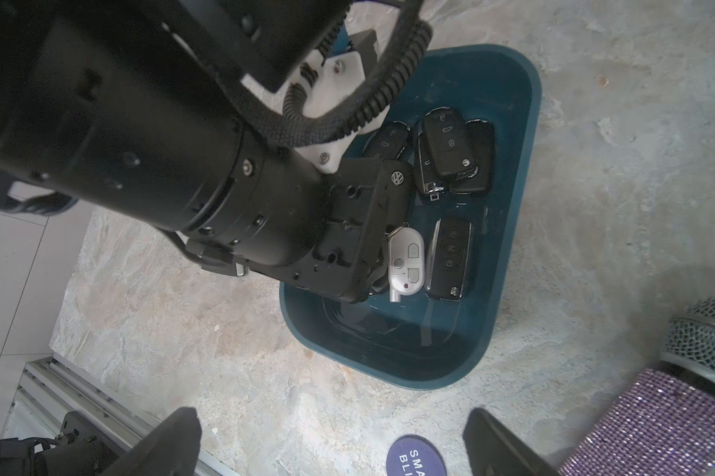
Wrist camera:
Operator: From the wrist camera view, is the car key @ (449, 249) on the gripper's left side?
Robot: no
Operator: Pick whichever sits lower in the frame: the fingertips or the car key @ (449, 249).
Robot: the fingertips
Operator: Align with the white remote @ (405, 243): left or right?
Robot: right
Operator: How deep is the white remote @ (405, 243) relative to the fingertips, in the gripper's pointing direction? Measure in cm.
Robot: 16.1
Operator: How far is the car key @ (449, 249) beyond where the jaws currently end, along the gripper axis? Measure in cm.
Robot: 15.1
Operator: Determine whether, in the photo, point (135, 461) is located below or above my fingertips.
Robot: below
